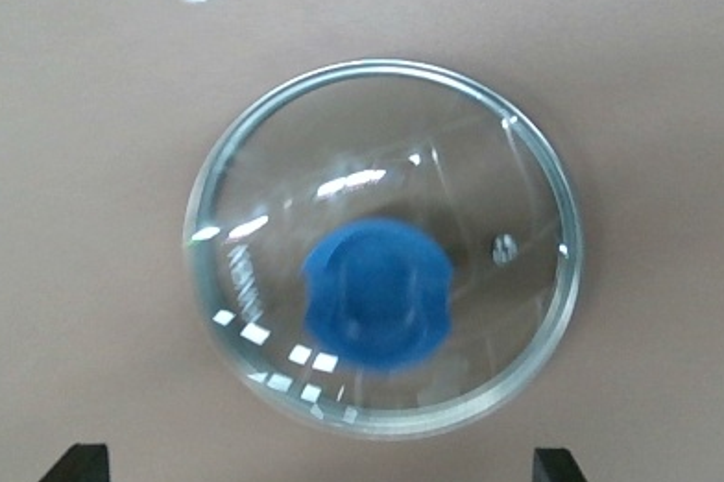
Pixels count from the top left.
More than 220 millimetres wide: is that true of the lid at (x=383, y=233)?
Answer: no
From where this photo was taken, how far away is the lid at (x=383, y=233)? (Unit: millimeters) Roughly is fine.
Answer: Somewhere near 268 millimetres.
